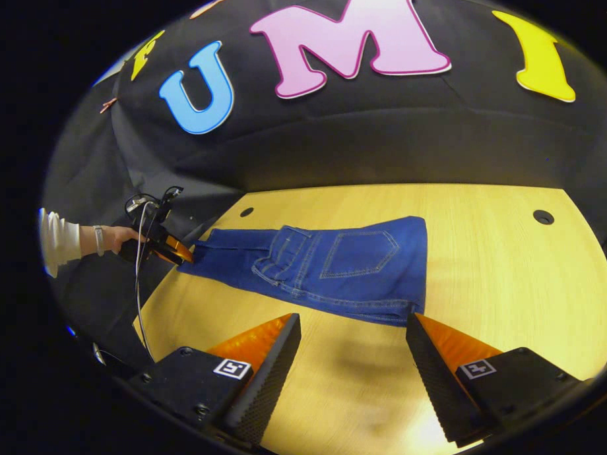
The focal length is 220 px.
Input: Give the 3D distance separating the point at <196, 290> and the point at <313, 272>. Give it in cm. Format: JSON
Output: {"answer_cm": 33.0}
Input: Is it the case that the point at <194, 314> is closer to the camera than the point at <400, 181>? Format: JSON
Output: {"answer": true}
Input: Is the gap between the camera and the point at <196, 290> smaller than 70 centimeters? Format: JSON
Output: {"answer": true}
Input: Need depth of the point at <450, 223> from the camera. Give it in cm. Format: JSON
Output: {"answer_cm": 33.2}
